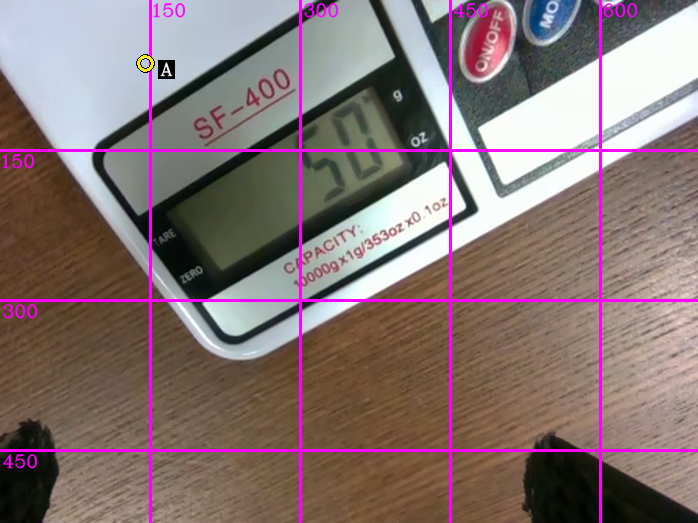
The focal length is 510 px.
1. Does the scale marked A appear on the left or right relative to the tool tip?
left
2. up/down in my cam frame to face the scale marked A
up
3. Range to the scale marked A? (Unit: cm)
10.2
